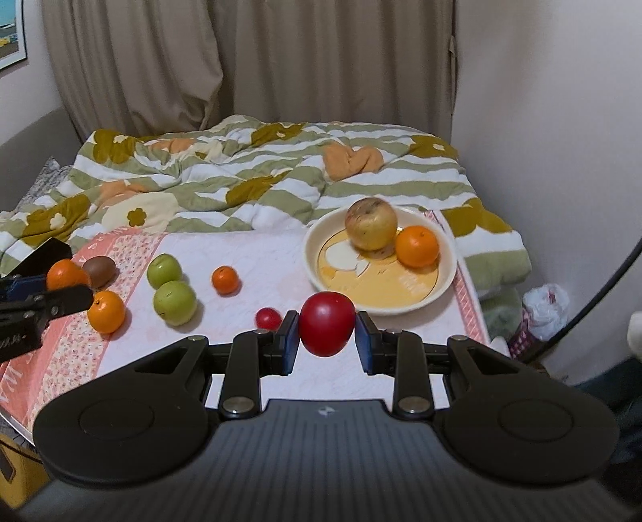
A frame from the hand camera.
Of point (239, 284) and point (393, 91), the one nearer the lens is point (239, 284).
Between point (393, 91) and point (114, 359), the distance is 1.528 meters.
Given point (170, 360) and point (446, 47), the farther one from the lens is point (446, 47).
Point (252, 137) is at a depth of 1.171 meters.
As the crow flies, point (181, 68) to point (170, 360) is 1.468 meters.
Measured point to point, point (239, 284) and point (446, 47) are 1.329 meters apart.
